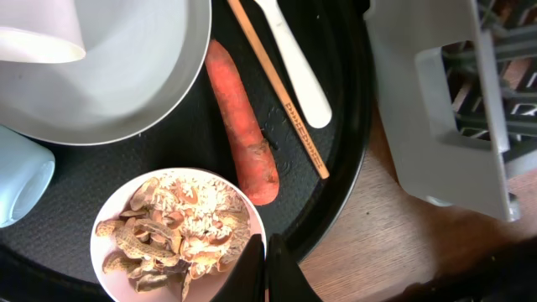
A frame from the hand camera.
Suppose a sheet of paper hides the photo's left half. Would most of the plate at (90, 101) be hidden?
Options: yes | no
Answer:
yes
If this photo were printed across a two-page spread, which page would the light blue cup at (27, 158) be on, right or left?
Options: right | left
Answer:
left
